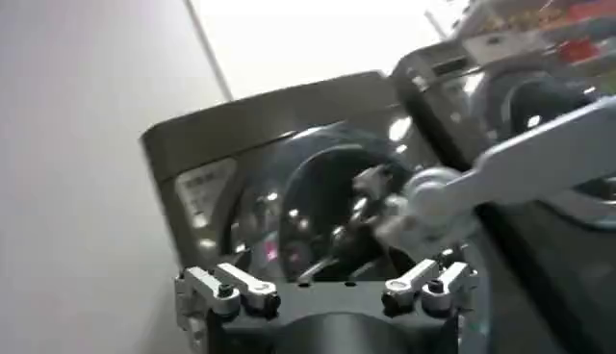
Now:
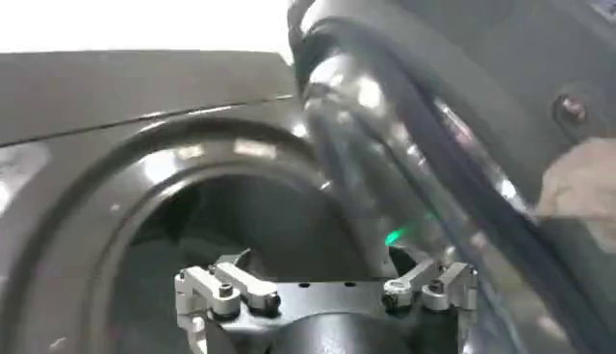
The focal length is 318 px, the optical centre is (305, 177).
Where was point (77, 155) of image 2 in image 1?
[249, 165]
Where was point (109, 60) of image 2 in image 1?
[261, 101]
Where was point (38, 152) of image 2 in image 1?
[231, 164]
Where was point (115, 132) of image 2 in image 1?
[267, 149]
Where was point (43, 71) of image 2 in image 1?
[229, 115]
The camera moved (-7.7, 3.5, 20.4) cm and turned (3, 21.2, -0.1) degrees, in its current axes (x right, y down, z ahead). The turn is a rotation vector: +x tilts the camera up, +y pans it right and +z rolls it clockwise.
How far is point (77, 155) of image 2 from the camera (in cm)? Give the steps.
Match in image 1: (249, 165)
Lens distortion: small
Corrected for the turn = (249, 165) rotated by (-3, -21.2, 0.1) degrees = (113, 181)
Shift in x = 113 - 77 = 36 px
Pixels from centre = 113 - 305 = -192 px
Depth = (focal length * move right - pixels from centre * move ahead) / shift = (318 * (-7.7) - (-192) * 20.4) / 36 = (-2448.6 - (-3916.8)) / 36 = 1468.2 / 36 = 40.8 cm
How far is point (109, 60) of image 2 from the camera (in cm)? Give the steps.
Match in image 1: (261, 101)
Lens distortion: small
Corrected for the turn = (261, 101) rotated by (-3, -21.2, 0.1) degrees = (130, 110)
Shift in y = 110 - 60 = 50 px
Pixels from centre = 110 - 177 = -67 px
Depth = (focal length * move down - pixels from centre * move ahead) / shift = (318 * 3.5 - (-67) * 20.4) / 50 = (1113 - (-1366.8)) / 50 = 2479.8 / 50 = 49.6 cm
